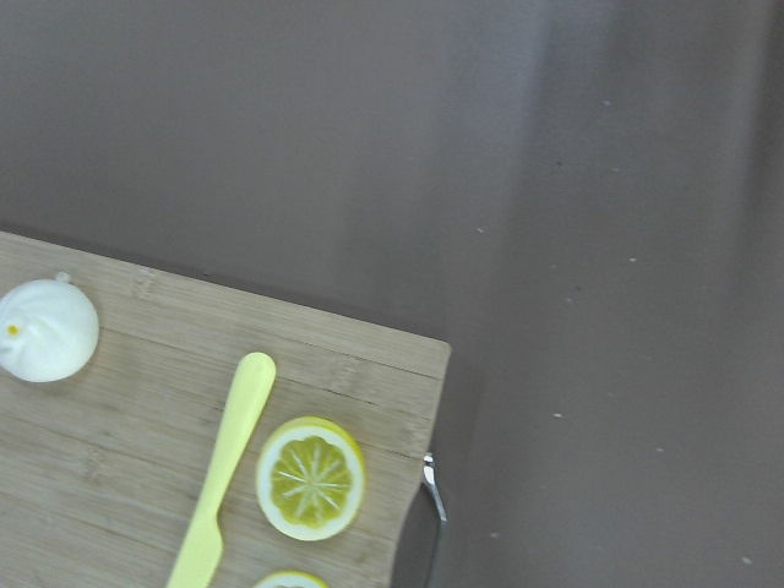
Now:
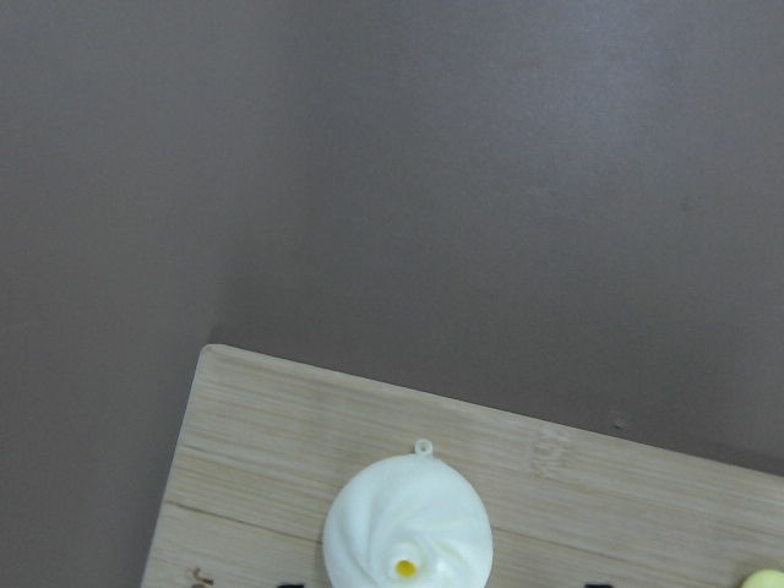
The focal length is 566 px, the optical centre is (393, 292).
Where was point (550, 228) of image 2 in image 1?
[176, 148]
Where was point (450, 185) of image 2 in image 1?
[117, 121]
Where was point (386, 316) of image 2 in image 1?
[73, 206]
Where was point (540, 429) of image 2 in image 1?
[140, 269]
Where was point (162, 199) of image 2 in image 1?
out of view
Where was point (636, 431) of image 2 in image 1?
[216, 278]
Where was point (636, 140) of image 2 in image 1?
[232, 90]
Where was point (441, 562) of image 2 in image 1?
[34, 327]
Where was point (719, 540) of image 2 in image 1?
[237, 337]
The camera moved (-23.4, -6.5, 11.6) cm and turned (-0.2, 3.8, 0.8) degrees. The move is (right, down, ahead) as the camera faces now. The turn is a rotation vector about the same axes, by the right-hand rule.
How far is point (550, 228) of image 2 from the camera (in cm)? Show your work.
In image 1: (176, 148)
Lens distortion: small
Corrected for the turn = (176, 148) rotated by (0.2, -3.8, -0.8) degrees = (129, 145)
Shift in x = 129 - 550 = -421 px
Pixels from centre = 129 - 393 = -264 px
Depth = (focal length · move right - pixels from centre · move ahead) / shift = (566 · (-23.4) - (-264) · 11.6) / (-421) = (-13244.4 - (-3062.4)) / (-421) = -10182 / (-421) = 24.2 cm
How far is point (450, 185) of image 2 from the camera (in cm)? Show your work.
In image 1: (117, 121)
Lens distortion: small
Corrected for the turn = (117, 121) rotated by (0.2, -3.8, -0.8) degrees = (66, 117)
Shift in x = 66 - 450 = -384 px
Pixels from centre = 66 - 393 = -327 px
Depth = (focal length · move right - pixels from centre · move ahead) / shift = (566 · (-23.4) - (-327) · 11.6) / (-384) = (-13244.4 - (-3793.2)) / (-384) = -9451.2 / (-384) = 24.6 cm
